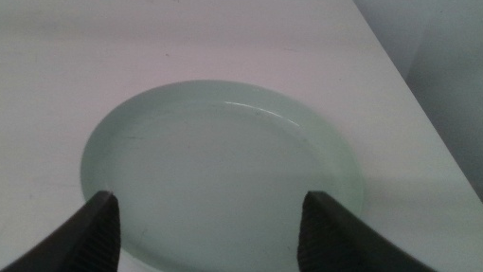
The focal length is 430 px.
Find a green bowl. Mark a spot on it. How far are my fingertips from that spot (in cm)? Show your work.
Where the fingertips would meet: pixel (214, 218), depth ≈ 11.9 cm
Green bowl: pixel (218, 162), depth ≈ 31.4 cm
Forward = object depth - fingertip depth = 31.4 - 11.9 = 19.5 cm
Right of the fingertips ≈ 1.4 cm
Down from the fingertips ≈ 1.1 cm
Distance = √(forward² + right² + down²) = √(19.5² + 1.4² + 1.1²) = 19.6 cm
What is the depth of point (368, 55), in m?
0.453
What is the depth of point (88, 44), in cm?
44.2
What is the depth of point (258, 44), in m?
0.460
